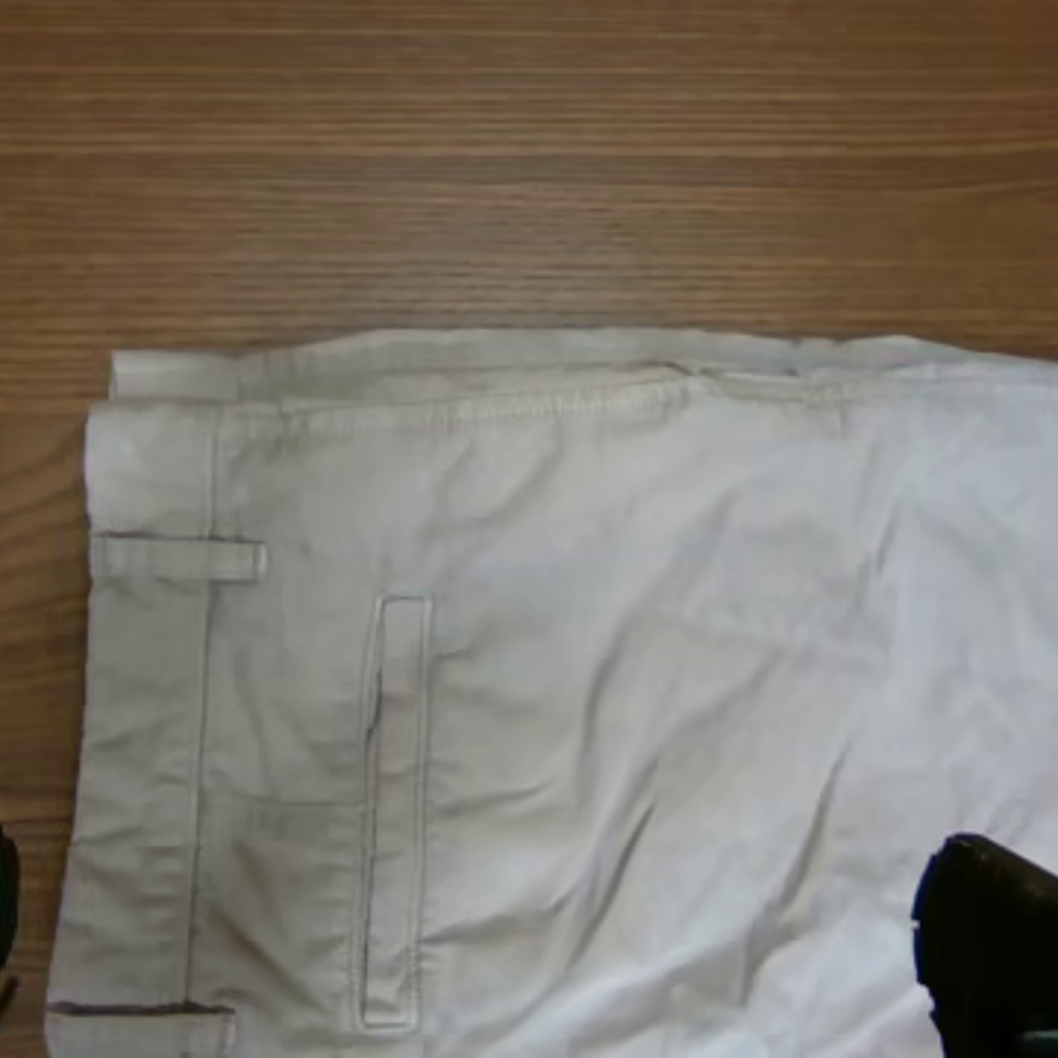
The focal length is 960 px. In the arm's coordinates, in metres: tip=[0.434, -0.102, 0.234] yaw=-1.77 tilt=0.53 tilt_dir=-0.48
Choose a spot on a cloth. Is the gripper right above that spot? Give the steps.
Cloth: pixel (609, 621)
Where the gripper would land: (359, 658)
Gap right in the image: about 0.089 m
Gap up in the image: about 0.014 m
Image right, in the arm's axes = (cos(yaw), sin(yaw)) = (cos(-1.77), sin(-1.77)) = (-0.198, -0.980)
Image up, in the arm's axes = (-sin(yaw), cos(yaw)) = (0.980, -0.198)
Move = gap right * image right + gap up * image up = 0.089 * (-0.198, -0.980) + 0.014 * (0.980, -0.198) = (-0.004, -0.090) m
Target = tip + move = (0.434, -0.102) + (-0.004, -0.090) = (0.430, -0.192) m
Length of the move = sqrt((-0.004)^2 + (-0.090)^2) = 0.090 m
Lined up (within 0.02 m)? 0.090 >= 0.02, so no
